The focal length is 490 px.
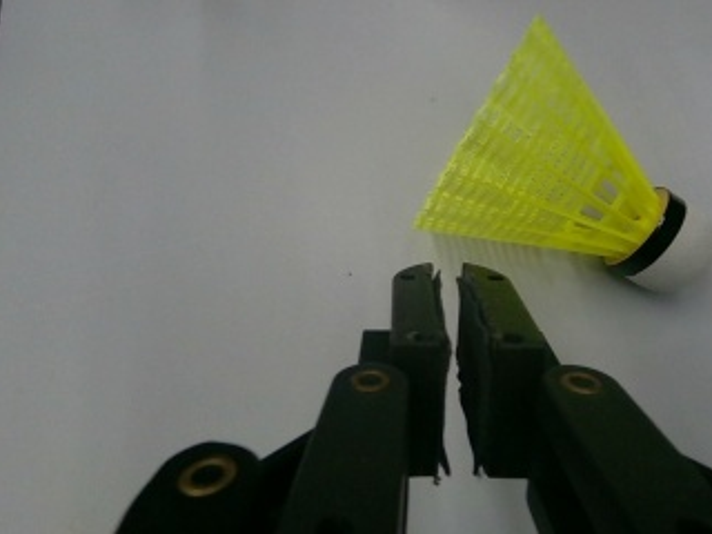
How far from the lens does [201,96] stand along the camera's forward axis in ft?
0.63

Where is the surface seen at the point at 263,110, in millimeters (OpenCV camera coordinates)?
(-34, -59, 185)

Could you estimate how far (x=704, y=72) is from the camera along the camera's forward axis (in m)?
0.17

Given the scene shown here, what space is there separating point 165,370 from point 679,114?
19.3 centimetres

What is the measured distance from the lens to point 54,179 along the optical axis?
18.8 centimetres

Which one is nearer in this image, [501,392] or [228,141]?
[501,392]

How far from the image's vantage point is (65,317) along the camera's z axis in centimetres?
16.8

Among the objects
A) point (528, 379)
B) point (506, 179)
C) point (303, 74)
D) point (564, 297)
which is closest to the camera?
point (528, 379)

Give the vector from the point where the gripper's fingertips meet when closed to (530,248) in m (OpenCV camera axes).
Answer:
(0.038, -0.013, 0.040)

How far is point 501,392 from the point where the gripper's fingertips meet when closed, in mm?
43

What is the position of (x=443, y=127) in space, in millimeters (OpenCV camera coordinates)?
(32, -50, 171)

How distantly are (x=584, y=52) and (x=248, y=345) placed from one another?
0.16 m

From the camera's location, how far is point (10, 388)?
162mm

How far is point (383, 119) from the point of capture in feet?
0.58

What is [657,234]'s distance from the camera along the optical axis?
0.404ft

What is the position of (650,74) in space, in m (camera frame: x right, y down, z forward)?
(0.108, -0.071, 0.167)

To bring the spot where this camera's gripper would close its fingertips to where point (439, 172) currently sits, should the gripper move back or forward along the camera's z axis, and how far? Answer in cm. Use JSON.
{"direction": "forward", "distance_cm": 5.4}

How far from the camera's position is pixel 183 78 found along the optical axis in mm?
196

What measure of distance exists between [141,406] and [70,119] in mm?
118

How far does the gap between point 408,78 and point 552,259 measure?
87 millimetres

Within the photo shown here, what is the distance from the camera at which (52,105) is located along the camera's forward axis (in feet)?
0.66

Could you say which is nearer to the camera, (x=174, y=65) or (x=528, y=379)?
(x=528, y=379)

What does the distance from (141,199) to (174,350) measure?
58 millimetres

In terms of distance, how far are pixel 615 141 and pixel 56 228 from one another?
0.18 metres

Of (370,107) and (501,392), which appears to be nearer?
(501,392)

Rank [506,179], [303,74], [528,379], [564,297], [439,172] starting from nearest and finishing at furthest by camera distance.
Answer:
[528,379], [506,179], [564,297], [439,172], [303,74]

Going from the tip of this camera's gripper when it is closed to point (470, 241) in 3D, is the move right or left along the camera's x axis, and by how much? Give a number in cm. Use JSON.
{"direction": "right", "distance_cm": 1.9}
